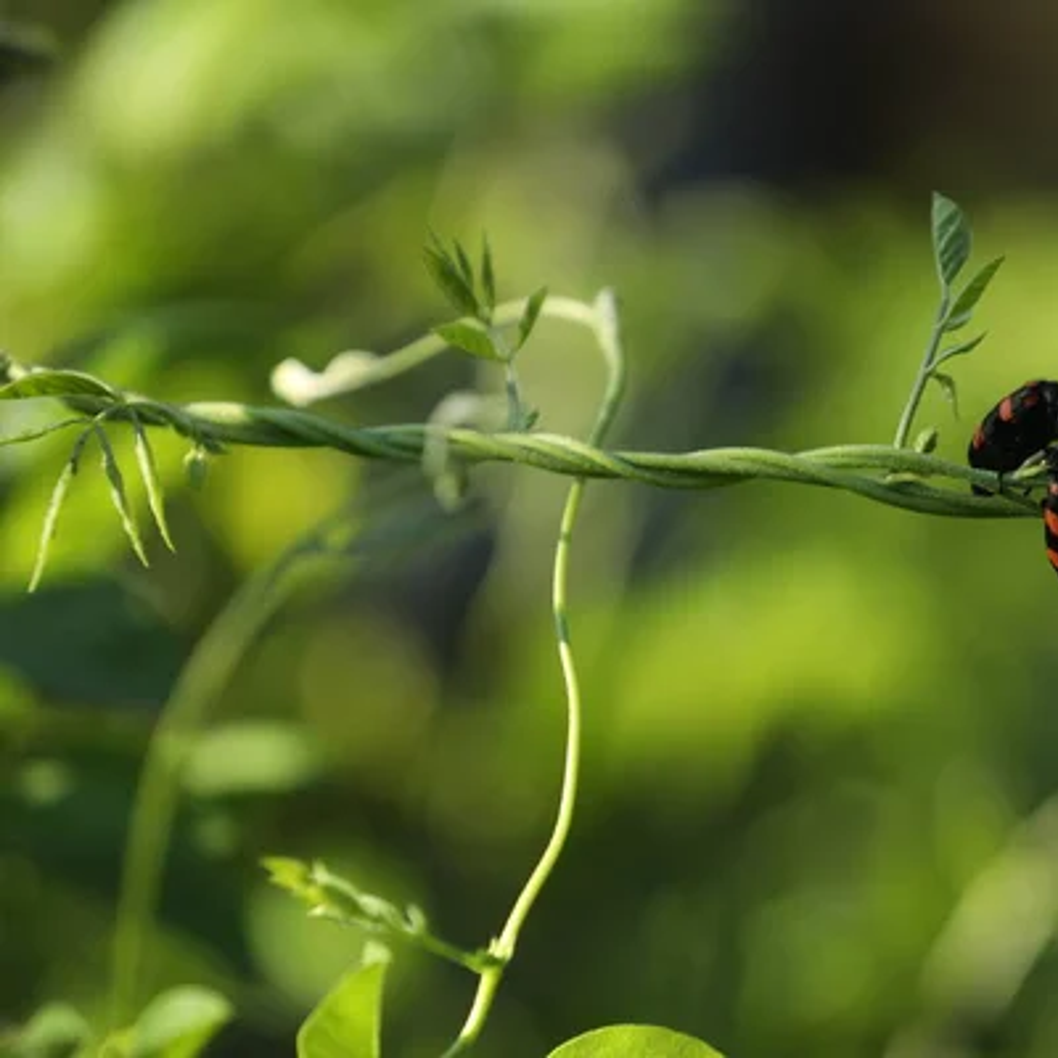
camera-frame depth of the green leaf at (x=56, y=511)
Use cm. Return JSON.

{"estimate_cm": 36.6}

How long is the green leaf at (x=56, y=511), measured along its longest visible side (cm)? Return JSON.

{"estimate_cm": 2.0}

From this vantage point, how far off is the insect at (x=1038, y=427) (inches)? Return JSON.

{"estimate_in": 15.7}

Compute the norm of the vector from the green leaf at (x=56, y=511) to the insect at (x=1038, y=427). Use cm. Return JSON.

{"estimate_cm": 12.6}

